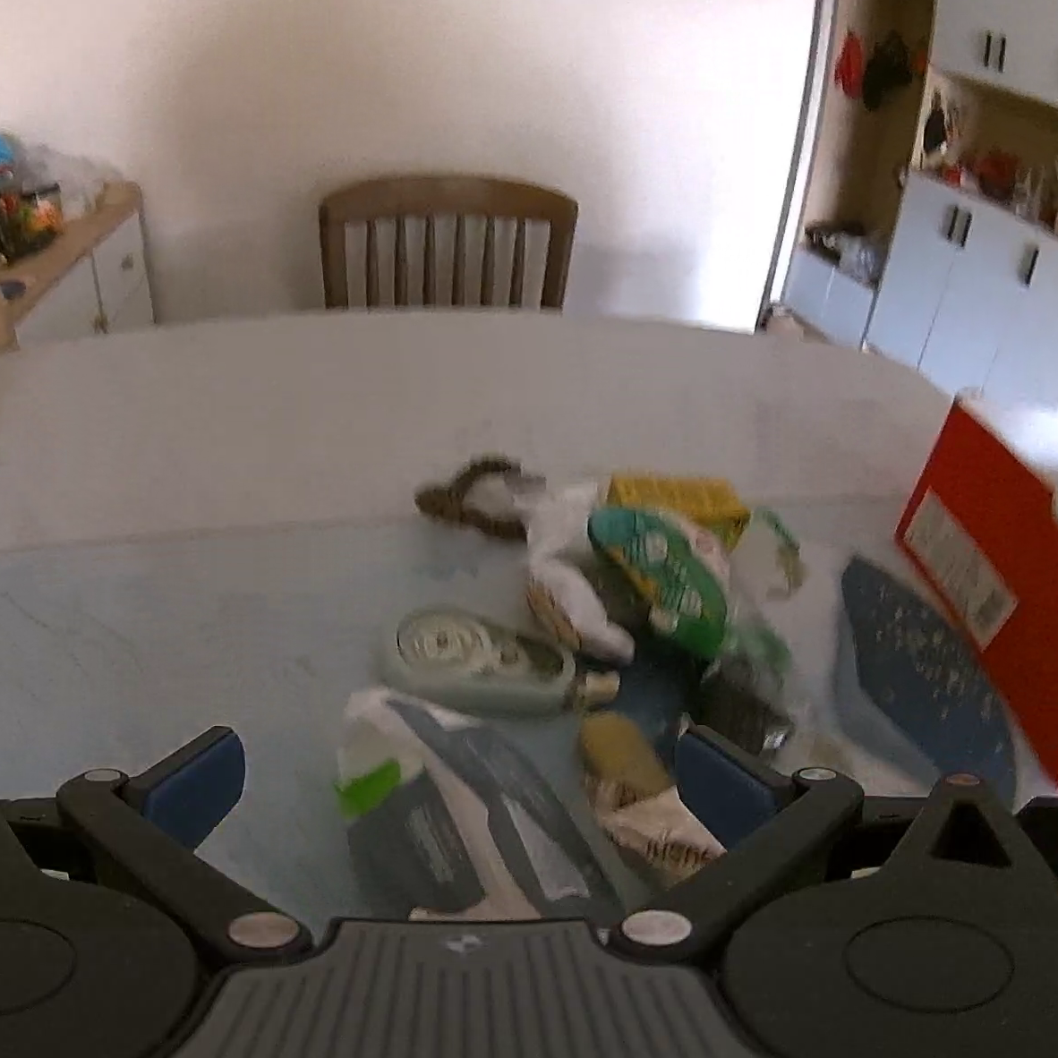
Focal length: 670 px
length the pale green tape dispenser please
Give it in centimeters. -> 9.1 cm.
how far apart the cluttered sideboard seen at x=48, y=236 and the green toy seen at x=657, y=576
Give it in centimeters. -> 96.7 cm.
What distance separates the cluttered sideboard from the camera, in centimeters? -> 75.0 cm.
Is the green toy or the wooden chair the nearer one? -> The green toy.
